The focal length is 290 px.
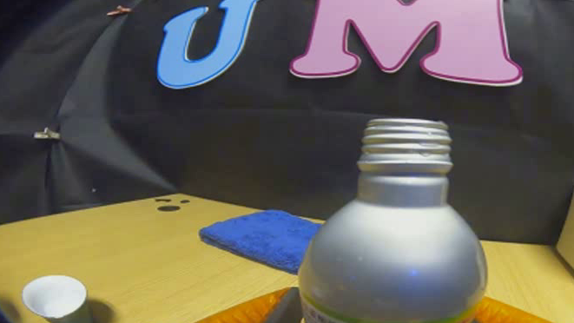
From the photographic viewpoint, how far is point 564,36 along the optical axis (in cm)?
25.0

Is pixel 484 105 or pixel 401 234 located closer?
pixel 401 234

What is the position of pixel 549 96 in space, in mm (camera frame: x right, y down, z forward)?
(379, -143, 292)

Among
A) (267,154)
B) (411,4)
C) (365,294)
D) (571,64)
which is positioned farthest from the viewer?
(267,154)

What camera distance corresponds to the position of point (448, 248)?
7.3 cm

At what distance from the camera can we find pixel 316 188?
53.6 cm

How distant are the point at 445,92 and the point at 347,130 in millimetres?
180

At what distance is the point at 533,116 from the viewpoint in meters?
0.313

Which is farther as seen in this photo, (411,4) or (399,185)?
(411,4)

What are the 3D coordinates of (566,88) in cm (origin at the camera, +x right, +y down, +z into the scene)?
(40.4, -16.3, 27.1)

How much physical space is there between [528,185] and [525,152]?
0.062 m

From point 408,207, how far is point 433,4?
1.527 ft

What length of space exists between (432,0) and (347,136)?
0.316 meters

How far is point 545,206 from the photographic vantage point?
31.4cm

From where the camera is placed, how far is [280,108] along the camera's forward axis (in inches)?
21.66

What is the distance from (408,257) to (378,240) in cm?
1.1

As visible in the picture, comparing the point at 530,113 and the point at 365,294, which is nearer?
the point at 365,294

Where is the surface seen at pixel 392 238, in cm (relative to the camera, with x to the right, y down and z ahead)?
(3.1, 2.6, 7.8)

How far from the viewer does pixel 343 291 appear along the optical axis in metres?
0.075

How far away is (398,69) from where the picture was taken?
41.9cm

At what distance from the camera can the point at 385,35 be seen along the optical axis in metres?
0.420

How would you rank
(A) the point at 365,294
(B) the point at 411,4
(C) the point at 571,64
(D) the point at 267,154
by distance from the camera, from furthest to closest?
1. (D) the point at 267,154
2. (B) the point at 411,4
3. (C) the point at 571,64
4. (A) the point at 365,294

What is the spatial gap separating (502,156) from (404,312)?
41.5cm
